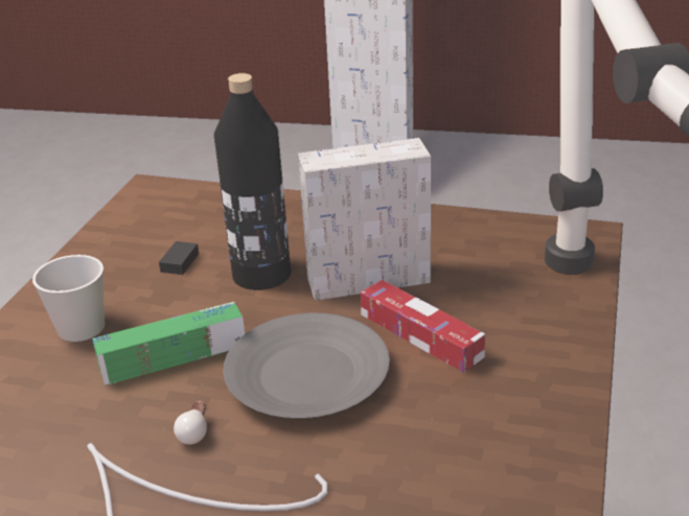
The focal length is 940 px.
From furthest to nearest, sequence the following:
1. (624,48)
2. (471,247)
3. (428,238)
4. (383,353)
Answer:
(471,247) > (428,238) > (383,353) > (624,48)

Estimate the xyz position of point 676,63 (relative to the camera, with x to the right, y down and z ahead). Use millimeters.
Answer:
(334, -196, 934)

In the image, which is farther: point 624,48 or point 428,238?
point 428,238

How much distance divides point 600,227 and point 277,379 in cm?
60.6

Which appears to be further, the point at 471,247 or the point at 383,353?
the point at 471,247

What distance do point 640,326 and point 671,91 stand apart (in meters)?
1.980

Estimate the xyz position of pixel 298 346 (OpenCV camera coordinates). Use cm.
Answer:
(-6.1, 11.8, 125.8)

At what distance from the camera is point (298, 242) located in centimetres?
148.8

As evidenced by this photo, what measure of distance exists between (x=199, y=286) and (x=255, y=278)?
0.090 meters

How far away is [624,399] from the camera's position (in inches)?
98.82

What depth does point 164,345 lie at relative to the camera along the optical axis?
3.996 feet

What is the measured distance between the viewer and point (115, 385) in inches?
47.76

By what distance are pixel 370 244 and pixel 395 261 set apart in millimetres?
49

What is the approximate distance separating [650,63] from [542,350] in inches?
17.32

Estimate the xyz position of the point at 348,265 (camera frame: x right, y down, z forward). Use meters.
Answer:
(0.006, 0.011, 1.331)

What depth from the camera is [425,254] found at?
134.7 centimetres

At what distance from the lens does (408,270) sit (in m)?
1.356

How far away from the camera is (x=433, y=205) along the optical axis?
1571mm

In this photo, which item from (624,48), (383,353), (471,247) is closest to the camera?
(624,48)

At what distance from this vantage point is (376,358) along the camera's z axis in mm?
1207

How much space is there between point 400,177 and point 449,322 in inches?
8.19

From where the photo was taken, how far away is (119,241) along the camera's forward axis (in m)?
1.515
